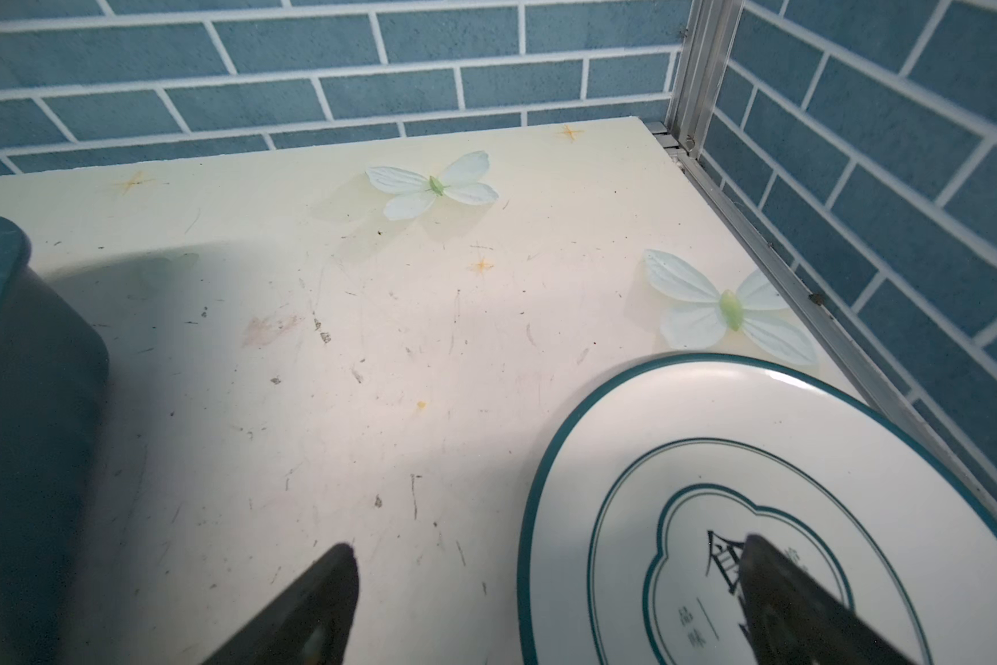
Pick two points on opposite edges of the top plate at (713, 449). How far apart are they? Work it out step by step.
True size ≈ 17.8 cm
Edge pixels: (526, 509), (983, 509)
Size in pixels = 983 − 526 = 457 px
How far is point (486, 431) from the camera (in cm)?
18.8
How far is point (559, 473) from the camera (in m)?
0.160
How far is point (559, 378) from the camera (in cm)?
20.7
